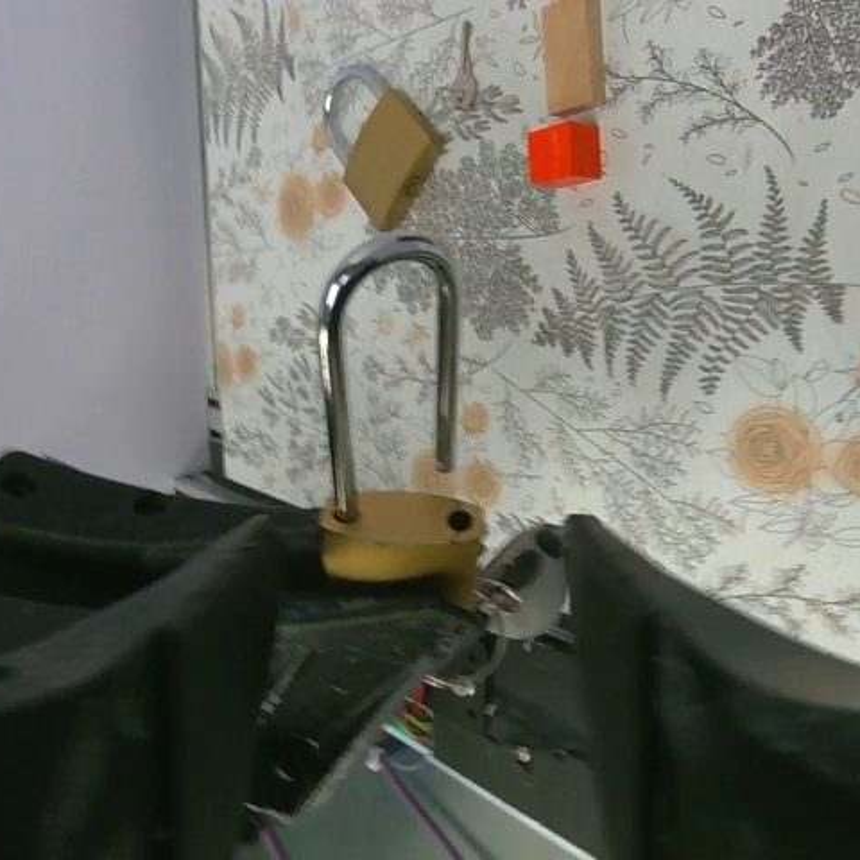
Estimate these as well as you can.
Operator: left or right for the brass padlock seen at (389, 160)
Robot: left
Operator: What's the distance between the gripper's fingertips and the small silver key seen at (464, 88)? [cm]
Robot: 34.7
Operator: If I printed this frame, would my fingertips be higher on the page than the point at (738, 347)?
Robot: no
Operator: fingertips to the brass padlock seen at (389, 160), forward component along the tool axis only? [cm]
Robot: 33.3
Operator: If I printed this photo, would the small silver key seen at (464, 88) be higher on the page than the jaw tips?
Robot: yes
